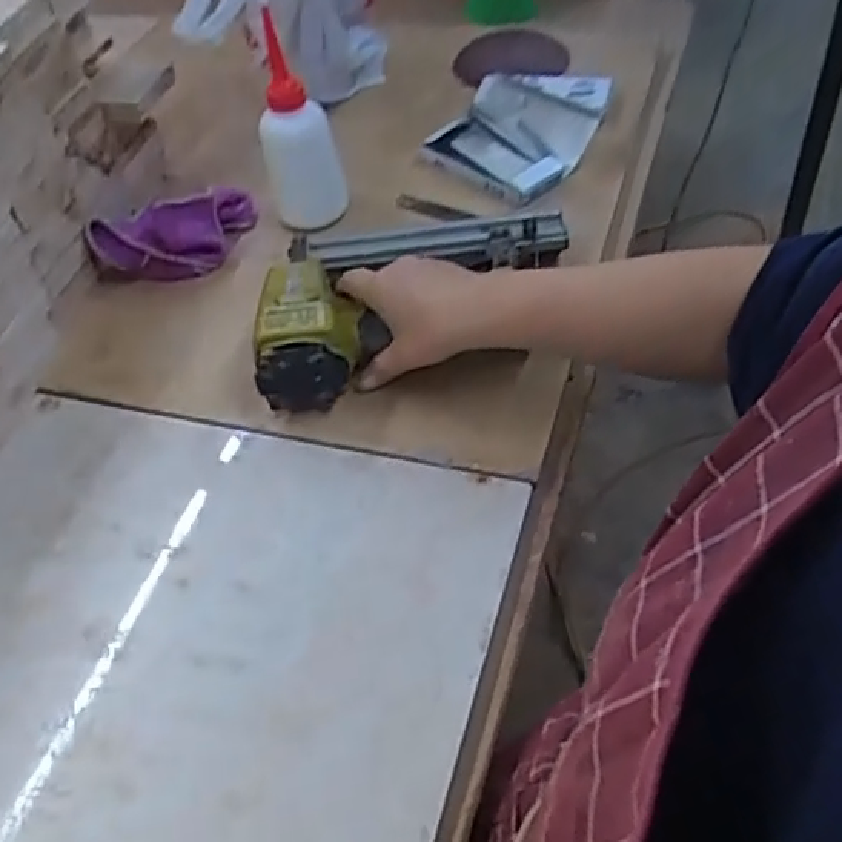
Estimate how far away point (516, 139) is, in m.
0.767
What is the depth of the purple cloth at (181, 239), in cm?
71.4
